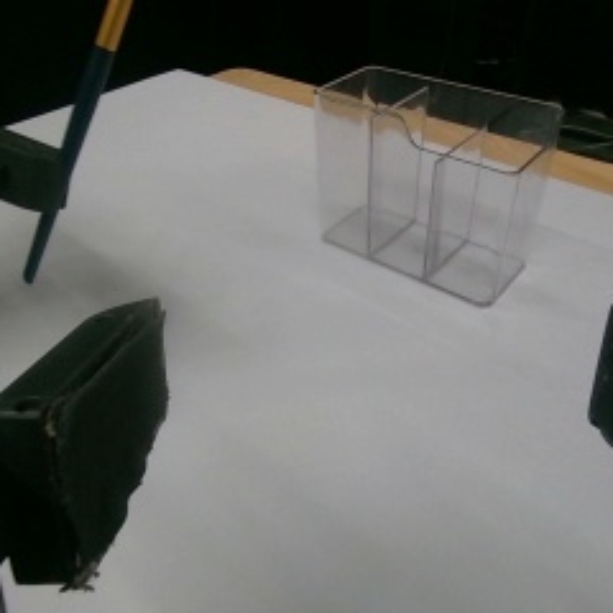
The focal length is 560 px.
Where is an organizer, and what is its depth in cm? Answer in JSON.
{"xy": [461, 213], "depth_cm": 29.8}
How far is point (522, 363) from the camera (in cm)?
28.9
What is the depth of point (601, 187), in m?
0.47
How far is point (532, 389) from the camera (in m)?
0.28
